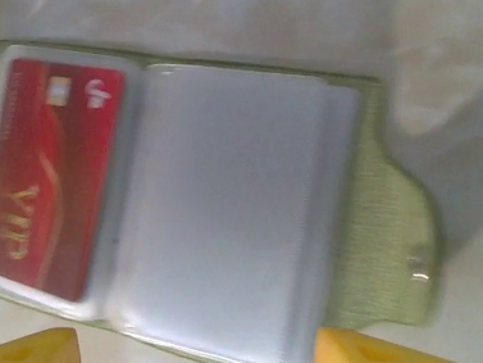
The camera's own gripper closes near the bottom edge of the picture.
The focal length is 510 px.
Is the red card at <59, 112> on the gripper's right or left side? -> Pretty sure it's left.
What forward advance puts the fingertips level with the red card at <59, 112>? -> About 0.112 m.
